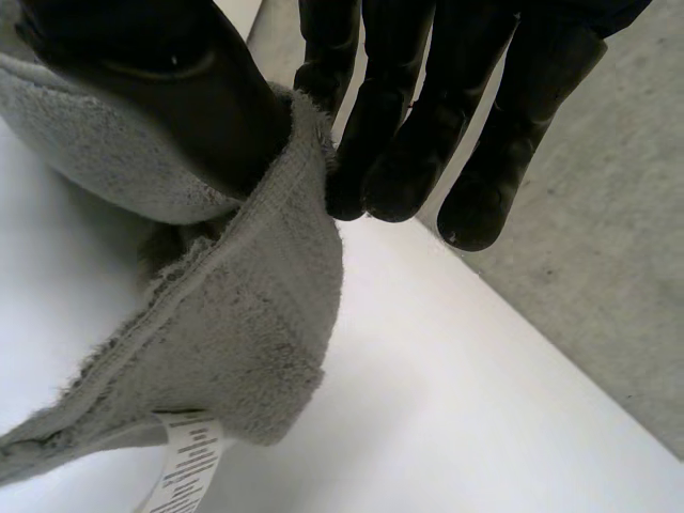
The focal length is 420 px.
How far is the surface at (607, 57) from where the picture was taken, in centimeters?
54.7
camera to the surface at (402, 425) distance pls
In centimeters, please.
33.7
Need depth of the surface at (573, 277) from the camera. In centimeters, please.
60.1
Depth comparison between the surface at (414, 490) and the surface at (553, 409): which is farther?
surface at (553, 409)
